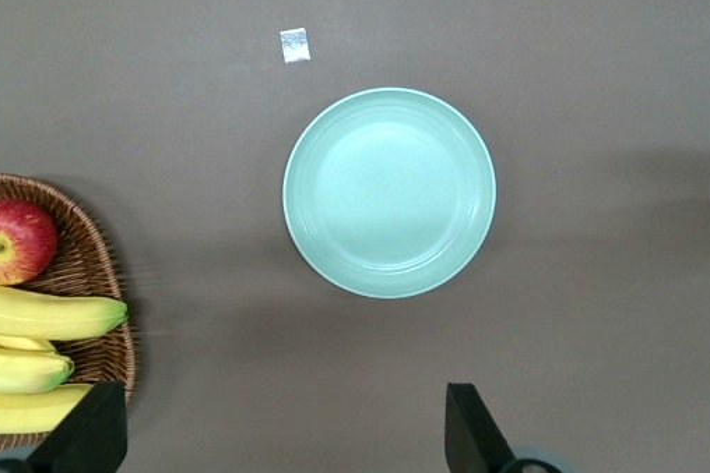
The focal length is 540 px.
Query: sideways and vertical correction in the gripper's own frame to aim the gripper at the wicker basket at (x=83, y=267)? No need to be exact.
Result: Left: 216 mm and down: 41 mm
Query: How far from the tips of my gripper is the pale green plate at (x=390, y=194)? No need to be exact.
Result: 367 mm
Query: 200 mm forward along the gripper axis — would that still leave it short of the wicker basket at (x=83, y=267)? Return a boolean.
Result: True
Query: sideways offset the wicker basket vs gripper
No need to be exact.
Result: Left: 216 mm
